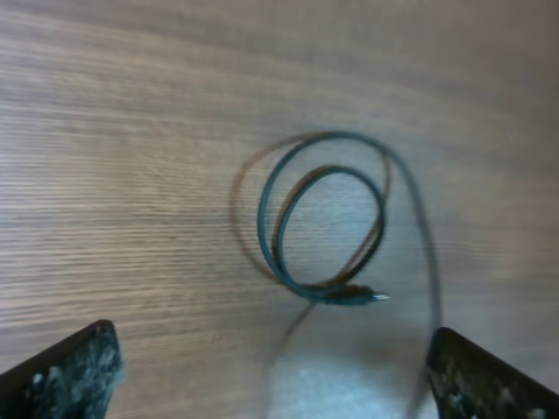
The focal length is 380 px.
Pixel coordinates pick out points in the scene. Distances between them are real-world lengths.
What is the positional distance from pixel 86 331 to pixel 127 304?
14.2 cm

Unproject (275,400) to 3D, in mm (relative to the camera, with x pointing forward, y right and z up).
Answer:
(269, -3, -137)

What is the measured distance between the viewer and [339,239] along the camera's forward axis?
0.890 ft

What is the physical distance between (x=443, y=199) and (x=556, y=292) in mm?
213

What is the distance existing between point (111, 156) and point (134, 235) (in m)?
0.045

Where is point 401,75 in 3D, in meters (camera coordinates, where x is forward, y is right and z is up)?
(0.273, 0.088, 0.098)

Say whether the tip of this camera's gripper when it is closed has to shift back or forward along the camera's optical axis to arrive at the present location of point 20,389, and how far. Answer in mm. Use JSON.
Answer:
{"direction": "back", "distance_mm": 34}

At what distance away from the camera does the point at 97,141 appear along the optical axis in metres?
0.197

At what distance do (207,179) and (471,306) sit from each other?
0.272m

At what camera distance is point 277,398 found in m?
0.269

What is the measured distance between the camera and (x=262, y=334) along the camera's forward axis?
256mm

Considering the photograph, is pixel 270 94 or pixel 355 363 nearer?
pixel 270 94

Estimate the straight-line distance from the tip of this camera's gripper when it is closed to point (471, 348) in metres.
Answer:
0.045

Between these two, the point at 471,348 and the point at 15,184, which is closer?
the point at 471,348

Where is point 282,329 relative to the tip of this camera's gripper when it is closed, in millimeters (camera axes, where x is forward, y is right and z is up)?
(167, 3, -50)

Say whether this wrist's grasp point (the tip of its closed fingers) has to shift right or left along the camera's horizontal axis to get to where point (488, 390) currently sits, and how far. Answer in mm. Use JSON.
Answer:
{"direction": "right", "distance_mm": 41}

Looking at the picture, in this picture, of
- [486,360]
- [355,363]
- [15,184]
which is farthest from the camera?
[355,363]

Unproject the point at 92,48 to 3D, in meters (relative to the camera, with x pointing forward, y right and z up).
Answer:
(0.190, -0.095, 0.082)

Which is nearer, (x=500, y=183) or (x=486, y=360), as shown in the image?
(x=486, y=360)

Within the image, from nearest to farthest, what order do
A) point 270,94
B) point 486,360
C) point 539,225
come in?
point 486,360
point 270,94
point 539,225

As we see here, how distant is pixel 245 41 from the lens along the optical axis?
22.2cm

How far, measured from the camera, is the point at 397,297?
305 millimetres

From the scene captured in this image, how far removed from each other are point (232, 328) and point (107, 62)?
0.172m

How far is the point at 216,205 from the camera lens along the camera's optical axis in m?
0.229

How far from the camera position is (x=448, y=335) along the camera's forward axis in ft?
0.293

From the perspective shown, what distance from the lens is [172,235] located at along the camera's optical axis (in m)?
0.221

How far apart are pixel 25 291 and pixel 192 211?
0.095m
